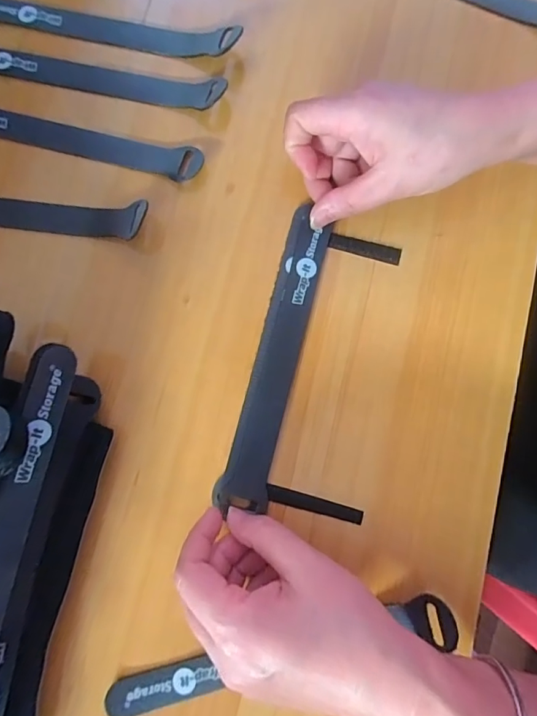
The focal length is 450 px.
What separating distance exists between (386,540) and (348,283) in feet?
0.515

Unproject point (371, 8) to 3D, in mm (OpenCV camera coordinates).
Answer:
(77, -259, 307)

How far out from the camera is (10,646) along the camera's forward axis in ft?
0.809

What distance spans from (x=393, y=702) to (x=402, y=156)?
0.257 metres

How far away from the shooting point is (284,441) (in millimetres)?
282

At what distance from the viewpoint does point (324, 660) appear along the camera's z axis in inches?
8.13

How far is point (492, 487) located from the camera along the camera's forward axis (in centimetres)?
28.7

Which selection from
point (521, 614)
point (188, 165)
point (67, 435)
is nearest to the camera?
point (67, 435)

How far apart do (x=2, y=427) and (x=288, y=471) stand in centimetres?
15.7

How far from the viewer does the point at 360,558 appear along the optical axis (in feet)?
0.905

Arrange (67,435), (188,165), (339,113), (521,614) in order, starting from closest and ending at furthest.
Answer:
(339,113), (67,435), (188,165), (521,614)

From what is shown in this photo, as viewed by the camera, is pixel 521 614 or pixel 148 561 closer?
pixel 148 561

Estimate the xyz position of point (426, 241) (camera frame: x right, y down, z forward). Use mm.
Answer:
(104, -78, 290)

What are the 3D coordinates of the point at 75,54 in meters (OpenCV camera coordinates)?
(-0.140, -0.221, 0.300)

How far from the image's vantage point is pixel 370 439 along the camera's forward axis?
28.0cm

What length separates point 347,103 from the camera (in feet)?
0.754

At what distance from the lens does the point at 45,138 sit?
29.7cm

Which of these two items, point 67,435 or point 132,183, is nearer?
point 67,435

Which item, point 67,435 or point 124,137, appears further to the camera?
point 124,137

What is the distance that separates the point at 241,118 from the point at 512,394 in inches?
10.01

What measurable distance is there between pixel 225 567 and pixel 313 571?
5.2 centimetres

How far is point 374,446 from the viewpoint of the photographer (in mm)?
281

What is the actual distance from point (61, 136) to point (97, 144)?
2.8 centimetres
